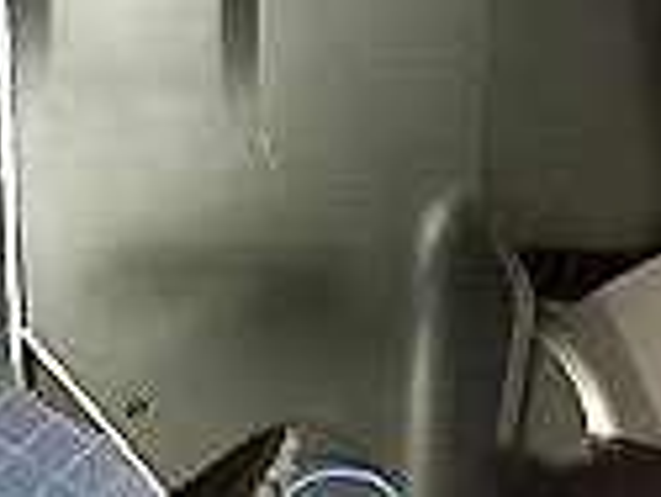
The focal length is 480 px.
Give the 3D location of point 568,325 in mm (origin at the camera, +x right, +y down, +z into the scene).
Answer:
(111, 36, 216)

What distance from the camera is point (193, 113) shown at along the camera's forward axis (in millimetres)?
216

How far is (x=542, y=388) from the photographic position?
224 mm

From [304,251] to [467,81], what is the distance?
0.126m

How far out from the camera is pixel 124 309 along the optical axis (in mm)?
215

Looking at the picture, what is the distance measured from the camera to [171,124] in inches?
8.45

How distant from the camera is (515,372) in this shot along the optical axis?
224 millimetres

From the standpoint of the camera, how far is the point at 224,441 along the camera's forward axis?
0.231m

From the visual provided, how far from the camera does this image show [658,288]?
182 mm

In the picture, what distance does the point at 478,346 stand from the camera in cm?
23.7

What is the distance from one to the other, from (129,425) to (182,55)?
0.169 meters

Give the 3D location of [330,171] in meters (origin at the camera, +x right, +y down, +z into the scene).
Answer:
(0.000, -0.038, 0.237)

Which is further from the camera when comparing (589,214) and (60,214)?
(589,214)

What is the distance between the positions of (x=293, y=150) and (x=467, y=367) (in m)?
0.141

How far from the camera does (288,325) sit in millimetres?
237

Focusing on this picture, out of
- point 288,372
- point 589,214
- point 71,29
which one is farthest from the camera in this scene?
point 589,214

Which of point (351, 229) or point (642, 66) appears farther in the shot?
point (642, 66)

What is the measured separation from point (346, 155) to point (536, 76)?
0.510 ft

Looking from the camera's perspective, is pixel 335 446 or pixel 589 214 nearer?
pixel 335 446

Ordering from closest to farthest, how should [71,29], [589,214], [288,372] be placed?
[71,29] → [288,372] → [589,214]

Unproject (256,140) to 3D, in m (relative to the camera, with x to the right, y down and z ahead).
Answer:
(-0.035, -0.051, 0.226)

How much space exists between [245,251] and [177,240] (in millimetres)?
32

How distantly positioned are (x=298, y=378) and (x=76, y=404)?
4.07 inches
